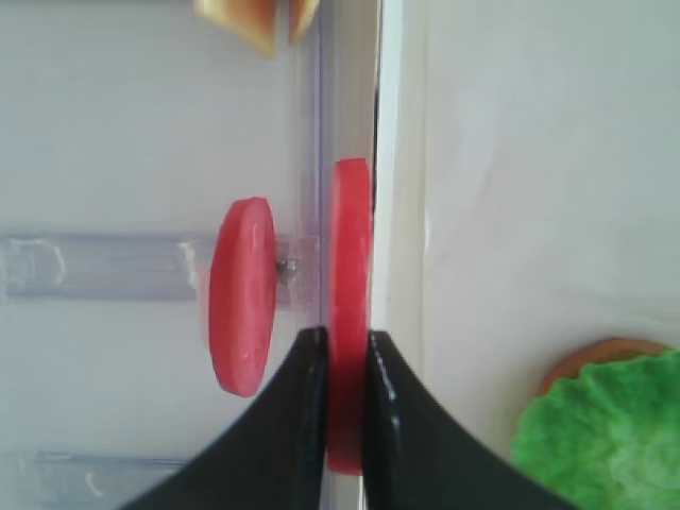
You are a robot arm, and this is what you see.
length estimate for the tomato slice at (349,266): 6.6 centimetres
